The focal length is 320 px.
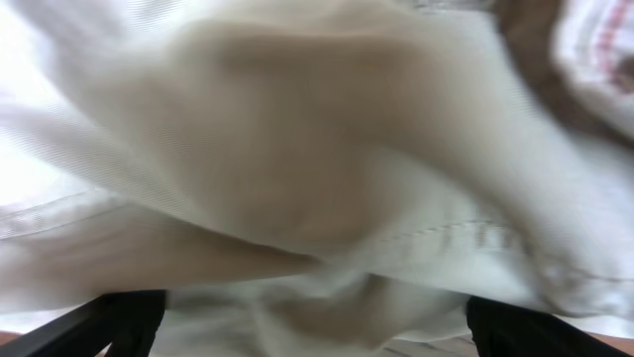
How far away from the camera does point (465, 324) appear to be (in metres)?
0.099

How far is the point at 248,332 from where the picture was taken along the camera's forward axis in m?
0.104

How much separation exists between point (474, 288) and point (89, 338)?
89 millimetres

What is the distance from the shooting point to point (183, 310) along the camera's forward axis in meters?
0.103

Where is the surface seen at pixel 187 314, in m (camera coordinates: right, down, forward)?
(-0.042, 0.044, 0.103)

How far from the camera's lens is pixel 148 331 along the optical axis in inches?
3.46

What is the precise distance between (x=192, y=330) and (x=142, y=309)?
0.025 metres

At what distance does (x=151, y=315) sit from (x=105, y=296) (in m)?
0.017

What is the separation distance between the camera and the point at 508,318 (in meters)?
0.076

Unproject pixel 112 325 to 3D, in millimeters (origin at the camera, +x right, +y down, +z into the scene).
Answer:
(-47, 33, 73)

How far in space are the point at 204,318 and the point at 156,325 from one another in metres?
0.015

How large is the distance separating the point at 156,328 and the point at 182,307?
1.1cm

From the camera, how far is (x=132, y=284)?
3.36 inches

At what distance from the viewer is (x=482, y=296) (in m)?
0.085

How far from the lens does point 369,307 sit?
3.89 inches

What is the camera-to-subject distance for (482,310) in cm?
8.7

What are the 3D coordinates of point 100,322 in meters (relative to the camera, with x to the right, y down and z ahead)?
(-0.047, 0.031, 0.069)
